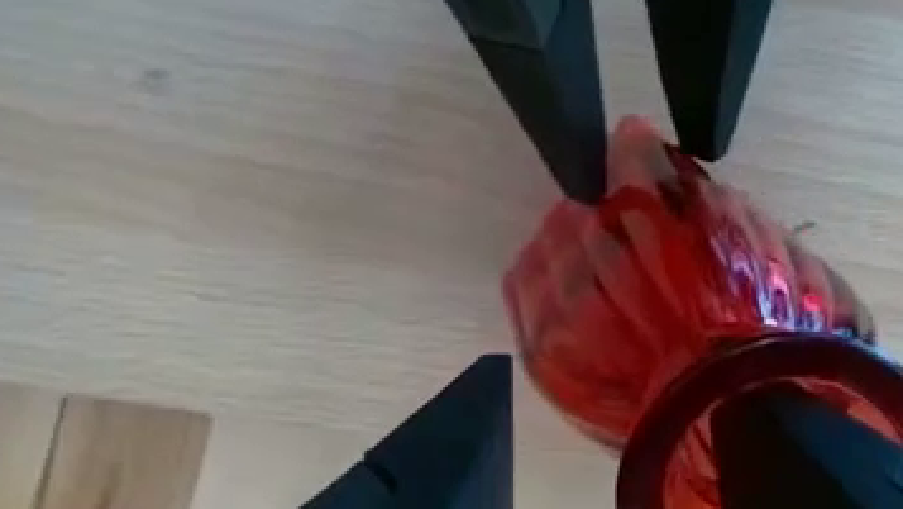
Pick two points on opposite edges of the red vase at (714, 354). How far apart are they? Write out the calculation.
Physical span ~ 4.9 cm
Edges: (605, 445), (824, 264)
Span in pixels = sqrt((824 - 605)**2 + (445 - 264)**2) = 284 px
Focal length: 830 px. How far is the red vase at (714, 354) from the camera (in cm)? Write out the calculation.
Distance from the camera = focal length * physical span / span in pixels = 830 * 4.9 / 284 = 14.3 cm
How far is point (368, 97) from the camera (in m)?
0.213
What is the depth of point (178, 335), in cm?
20.2
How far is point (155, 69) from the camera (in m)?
0.209
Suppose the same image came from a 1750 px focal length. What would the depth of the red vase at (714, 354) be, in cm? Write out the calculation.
Distance from the camera = focal length * physical span / span in pixels = 1750 * 4.9 / 284 = 30.2 cm
